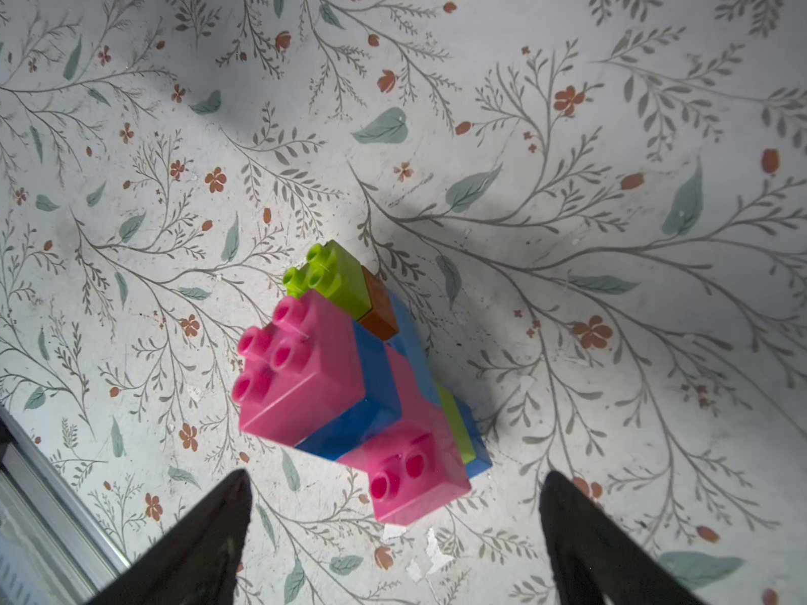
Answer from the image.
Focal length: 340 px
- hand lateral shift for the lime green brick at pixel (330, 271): left: 1 inch
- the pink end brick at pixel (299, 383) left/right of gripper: left
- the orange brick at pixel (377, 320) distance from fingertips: 3 inches
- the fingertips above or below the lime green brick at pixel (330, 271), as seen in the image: below
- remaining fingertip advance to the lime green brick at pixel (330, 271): 3 inches
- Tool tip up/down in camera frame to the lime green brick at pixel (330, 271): up
